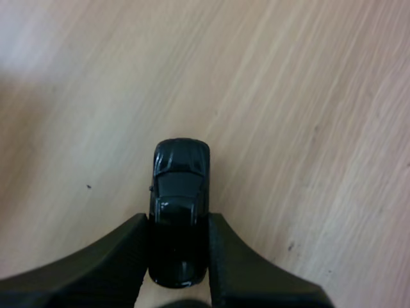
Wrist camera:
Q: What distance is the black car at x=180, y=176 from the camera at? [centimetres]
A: 11.2 centimetres
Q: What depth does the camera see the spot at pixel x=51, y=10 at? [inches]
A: 6.2 inches
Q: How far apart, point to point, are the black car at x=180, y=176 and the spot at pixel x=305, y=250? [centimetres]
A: 7.9 centimetres
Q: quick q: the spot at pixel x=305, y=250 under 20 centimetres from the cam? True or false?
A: True
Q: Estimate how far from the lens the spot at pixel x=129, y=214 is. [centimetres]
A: 13.7 centimetres
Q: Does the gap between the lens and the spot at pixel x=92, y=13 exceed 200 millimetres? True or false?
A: False
